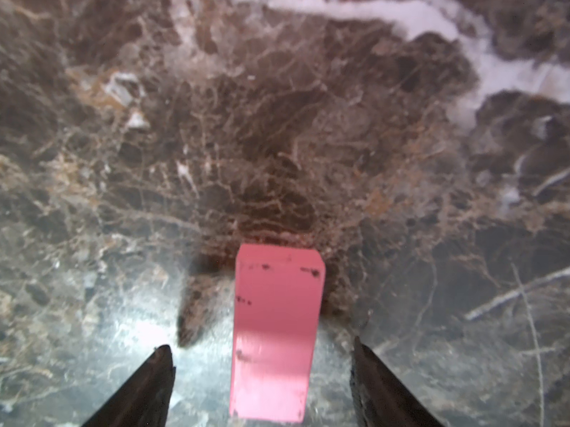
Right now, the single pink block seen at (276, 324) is 2.3 centimeters from the gripper tips.
